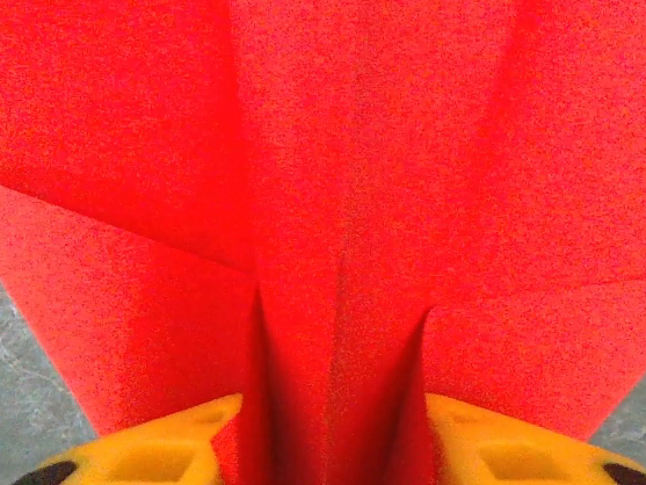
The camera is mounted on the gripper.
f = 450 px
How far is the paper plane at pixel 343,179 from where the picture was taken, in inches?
It's 3 in away.
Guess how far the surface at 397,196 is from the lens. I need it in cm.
Around 8 cm.
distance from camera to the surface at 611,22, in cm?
Somewhere near 8 cm.
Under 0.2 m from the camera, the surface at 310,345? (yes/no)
Yes
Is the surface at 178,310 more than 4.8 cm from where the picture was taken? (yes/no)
Yes
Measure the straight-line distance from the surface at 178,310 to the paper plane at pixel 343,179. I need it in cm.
Somewhere around 4 cm.
